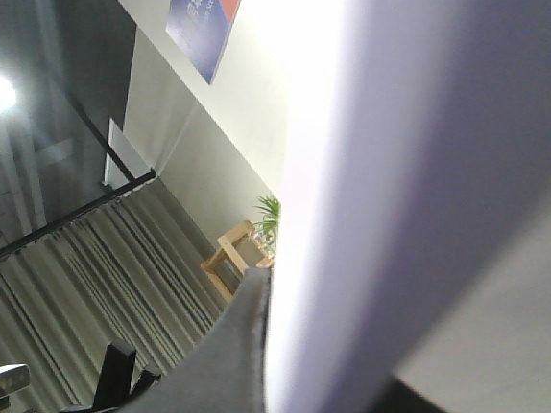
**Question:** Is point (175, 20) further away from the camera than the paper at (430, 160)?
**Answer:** yes

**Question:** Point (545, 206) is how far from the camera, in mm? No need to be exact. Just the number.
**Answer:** 356

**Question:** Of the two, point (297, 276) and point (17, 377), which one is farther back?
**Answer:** point (17, 377)

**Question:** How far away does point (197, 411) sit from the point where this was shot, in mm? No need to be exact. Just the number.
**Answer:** 66

